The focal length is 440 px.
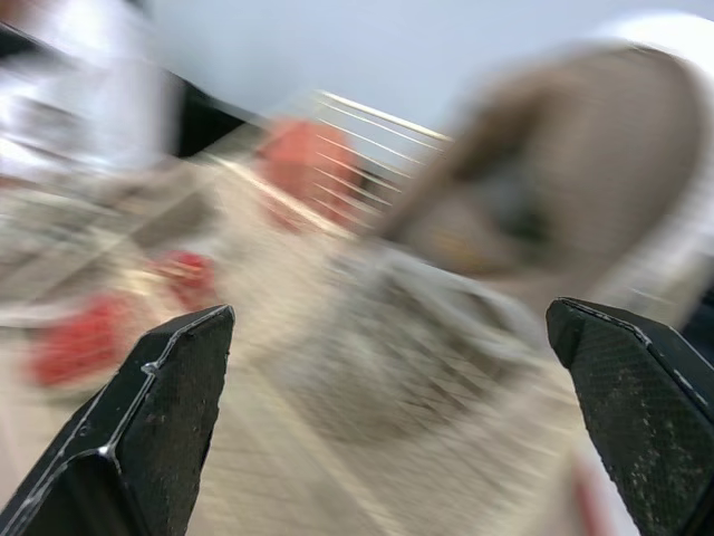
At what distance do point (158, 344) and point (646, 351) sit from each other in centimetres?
8.0

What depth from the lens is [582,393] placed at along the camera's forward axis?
0.089 m

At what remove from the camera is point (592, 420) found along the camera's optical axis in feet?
0.278

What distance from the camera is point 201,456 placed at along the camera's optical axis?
0.081m

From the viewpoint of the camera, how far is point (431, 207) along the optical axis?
0.171 m

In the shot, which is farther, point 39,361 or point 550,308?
point 39,361

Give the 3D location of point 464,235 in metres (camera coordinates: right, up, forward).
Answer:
(0.041, 0.014, 0.167)

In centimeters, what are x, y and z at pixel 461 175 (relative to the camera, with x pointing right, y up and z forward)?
(4.0, 3.6, 16.6)

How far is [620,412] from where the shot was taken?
0.075m

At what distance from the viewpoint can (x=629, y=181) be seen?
0.396ft

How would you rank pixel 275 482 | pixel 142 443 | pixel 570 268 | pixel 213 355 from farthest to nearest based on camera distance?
1. pixel 275 482
2. pixel 570 268
3. pixel 213 355
4. pixel 142 443

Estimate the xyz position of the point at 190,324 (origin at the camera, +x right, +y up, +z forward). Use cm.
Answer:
(-3.1, -1.0, 8.1)

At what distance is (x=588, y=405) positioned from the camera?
8.7cm

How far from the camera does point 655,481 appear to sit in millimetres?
66

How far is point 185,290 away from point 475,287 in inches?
9.72

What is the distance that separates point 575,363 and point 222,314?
7.7 cm

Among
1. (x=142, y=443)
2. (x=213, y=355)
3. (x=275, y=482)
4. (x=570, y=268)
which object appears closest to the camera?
(x=142, y=443)

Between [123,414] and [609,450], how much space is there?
0.268ft

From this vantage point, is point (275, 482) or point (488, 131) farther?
point (275, 482)

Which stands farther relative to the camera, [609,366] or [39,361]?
[39,361]

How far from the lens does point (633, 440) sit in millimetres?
71

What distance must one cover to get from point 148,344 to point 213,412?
0.078 ft
